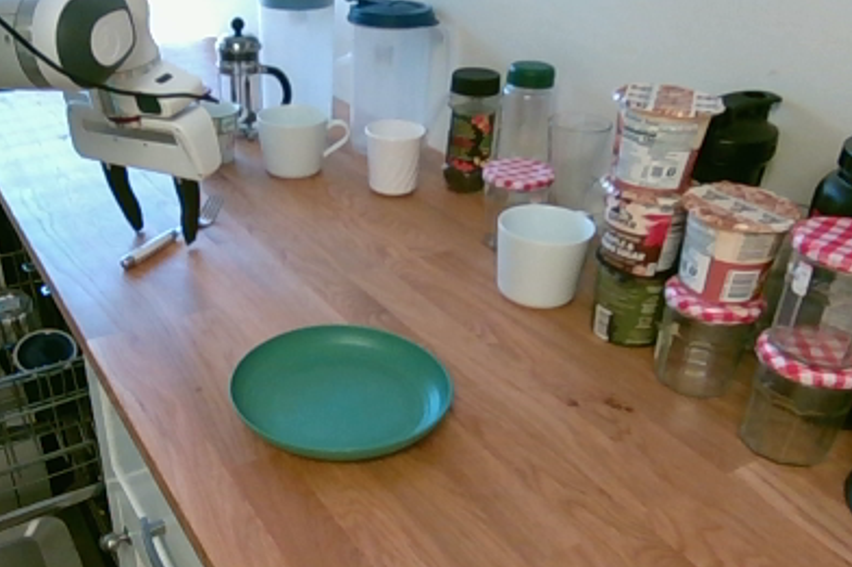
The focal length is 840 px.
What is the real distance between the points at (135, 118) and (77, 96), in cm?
10.6
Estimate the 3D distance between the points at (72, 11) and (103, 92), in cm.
13.0
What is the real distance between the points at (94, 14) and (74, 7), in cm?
1.8
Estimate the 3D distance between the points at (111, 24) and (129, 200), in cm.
26.6
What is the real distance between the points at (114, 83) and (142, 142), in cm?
7.9
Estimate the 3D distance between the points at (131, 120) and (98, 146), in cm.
8.8
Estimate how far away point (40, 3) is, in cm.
77.2
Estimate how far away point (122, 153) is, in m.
0.973
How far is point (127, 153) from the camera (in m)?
0.968
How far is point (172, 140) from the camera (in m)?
0.918
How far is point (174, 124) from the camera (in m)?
0.888
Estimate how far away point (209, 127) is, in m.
0.916
